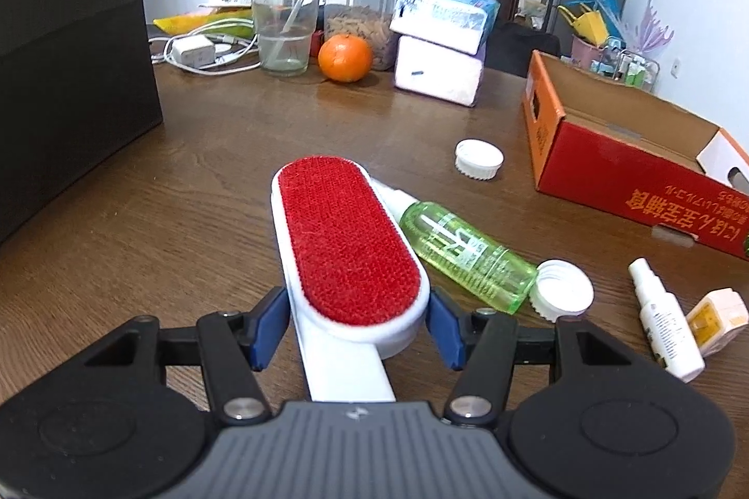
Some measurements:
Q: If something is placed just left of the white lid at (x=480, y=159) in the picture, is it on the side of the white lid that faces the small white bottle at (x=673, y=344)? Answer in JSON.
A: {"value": "no"}
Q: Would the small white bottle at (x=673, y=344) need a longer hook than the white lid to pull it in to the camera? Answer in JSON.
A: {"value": "no"}
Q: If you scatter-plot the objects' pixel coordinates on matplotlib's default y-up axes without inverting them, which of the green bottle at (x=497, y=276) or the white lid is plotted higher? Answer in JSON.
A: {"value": "the green bottle"}
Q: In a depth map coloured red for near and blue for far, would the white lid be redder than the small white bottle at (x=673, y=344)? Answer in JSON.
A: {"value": "no"}
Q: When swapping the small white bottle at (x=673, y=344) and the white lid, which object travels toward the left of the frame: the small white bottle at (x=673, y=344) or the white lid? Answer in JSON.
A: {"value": "the small white bottle"}
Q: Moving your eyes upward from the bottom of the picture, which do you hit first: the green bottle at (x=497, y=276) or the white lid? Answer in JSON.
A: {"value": "the green bottle"}
